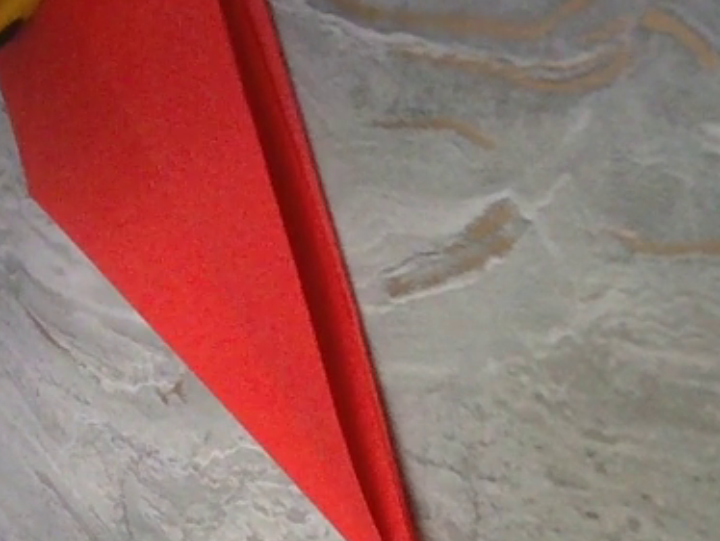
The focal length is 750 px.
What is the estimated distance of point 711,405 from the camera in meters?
0.080

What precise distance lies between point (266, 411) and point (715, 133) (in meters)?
0.084

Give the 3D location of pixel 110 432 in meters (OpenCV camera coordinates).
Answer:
(-0.062, 0.040, 0.181)

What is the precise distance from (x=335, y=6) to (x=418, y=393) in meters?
0.054

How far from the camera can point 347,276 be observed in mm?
112

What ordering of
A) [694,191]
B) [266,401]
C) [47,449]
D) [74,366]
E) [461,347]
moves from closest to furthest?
[694,191]
[461,347]
[266,401]
[74,366]
[47,449]

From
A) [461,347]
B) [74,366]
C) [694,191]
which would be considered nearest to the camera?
[694,191]

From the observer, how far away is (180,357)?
148 mm

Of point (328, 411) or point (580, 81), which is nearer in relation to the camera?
point (580, 81)

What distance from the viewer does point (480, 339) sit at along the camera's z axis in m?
0.098

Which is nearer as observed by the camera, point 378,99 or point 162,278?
point 378,99

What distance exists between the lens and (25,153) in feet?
0.578

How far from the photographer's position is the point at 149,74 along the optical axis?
132 mm

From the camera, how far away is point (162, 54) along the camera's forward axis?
0.419ft

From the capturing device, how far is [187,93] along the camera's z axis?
125 mm

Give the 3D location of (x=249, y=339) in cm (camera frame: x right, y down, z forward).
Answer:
(-1.9, 1.2, 12.9)

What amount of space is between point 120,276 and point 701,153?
118 millimetres

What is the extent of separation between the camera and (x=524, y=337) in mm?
93

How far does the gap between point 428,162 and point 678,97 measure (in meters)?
0.031

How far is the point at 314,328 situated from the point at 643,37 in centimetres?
6.0

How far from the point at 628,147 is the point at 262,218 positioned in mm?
57

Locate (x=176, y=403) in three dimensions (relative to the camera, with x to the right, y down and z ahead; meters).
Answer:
(-0.039, 0.028, 0.155)

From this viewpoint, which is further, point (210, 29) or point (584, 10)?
point (210, 29)
